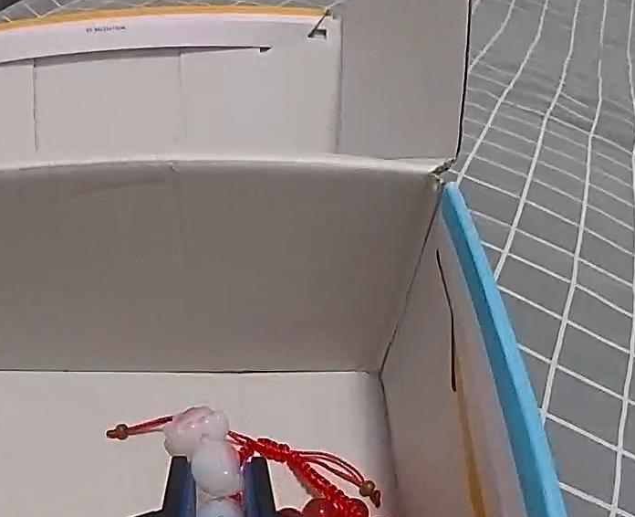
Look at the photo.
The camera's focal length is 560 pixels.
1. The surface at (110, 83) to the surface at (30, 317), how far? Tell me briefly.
About 22.4 cm, straight-line.
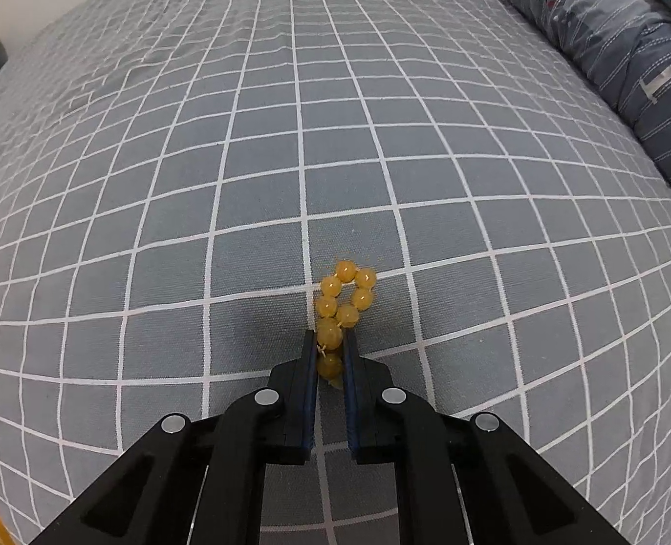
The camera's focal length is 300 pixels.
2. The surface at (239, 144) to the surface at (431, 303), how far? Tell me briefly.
About 15.4 cm, straight-line.
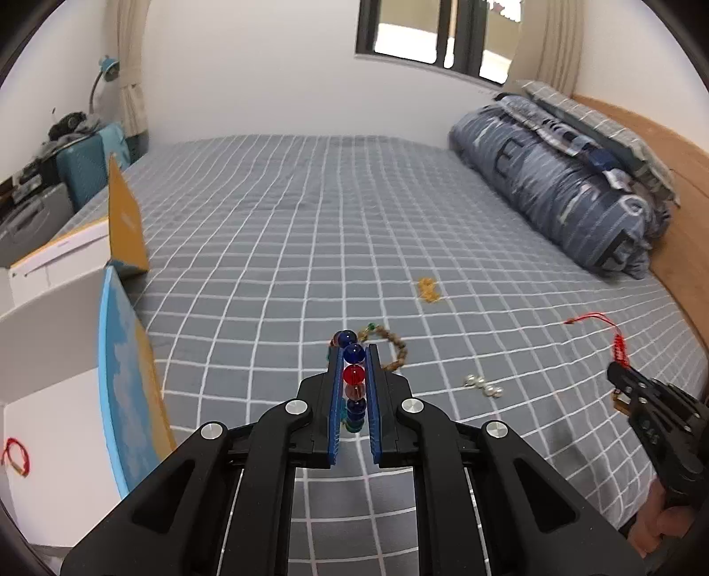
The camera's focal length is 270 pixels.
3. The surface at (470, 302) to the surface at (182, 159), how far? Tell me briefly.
About 106.3 cm, straight-line.
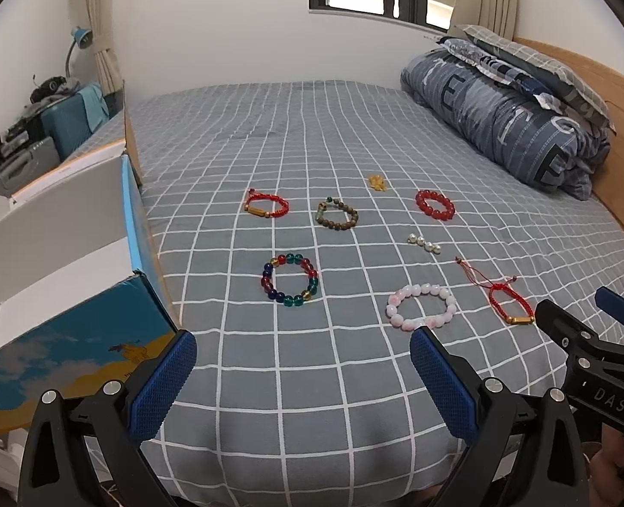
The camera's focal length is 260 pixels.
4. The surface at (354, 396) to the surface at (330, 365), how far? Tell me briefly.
About 3.4 cm, straight-line.
